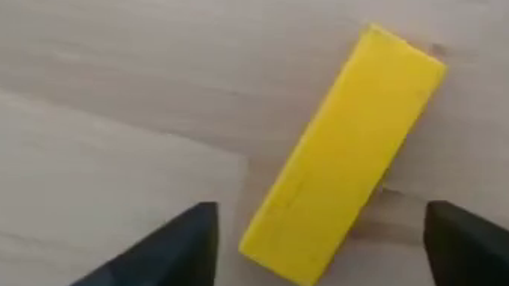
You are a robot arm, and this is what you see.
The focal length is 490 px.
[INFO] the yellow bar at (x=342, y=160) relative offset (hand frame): Right 3 mm, up 7 mm, forward 19 mm
